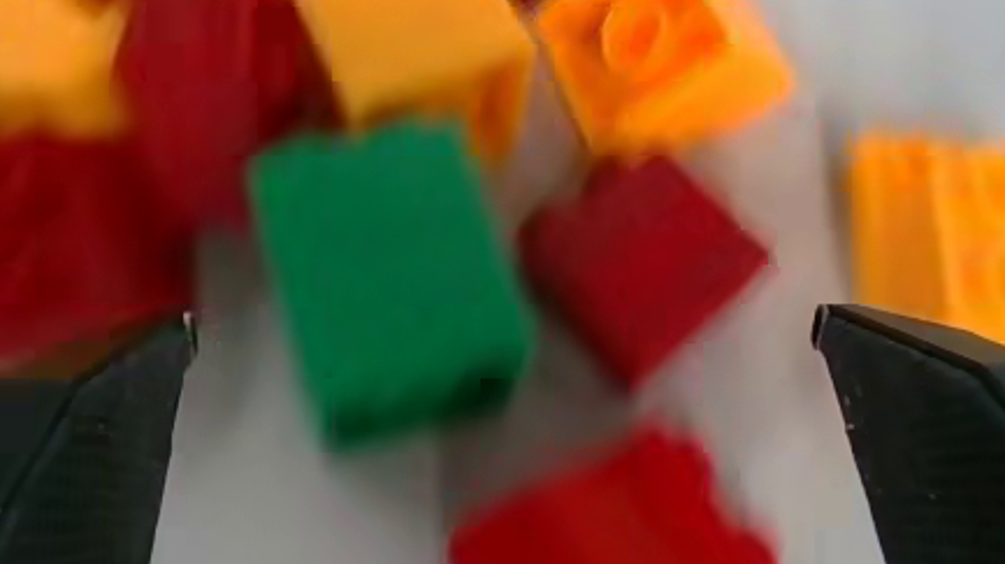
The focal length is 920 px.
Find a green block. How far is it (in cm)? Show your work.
Position in the image: (395, 279)
Endpoints: (350, 137), (440, 420)
Size in pixels = √((440 − 350)² + (420 − 137)²) = 297 px
Physical size ≈ 4.2 cm
Depth = focal length × physical size ÷ size in pixels = 920 × 4.2 ÷ 297 = 13.0 cm
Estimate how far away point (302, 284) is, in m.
0.122
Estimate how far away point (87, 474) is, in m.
0.073
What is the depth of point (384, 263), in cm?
12.4
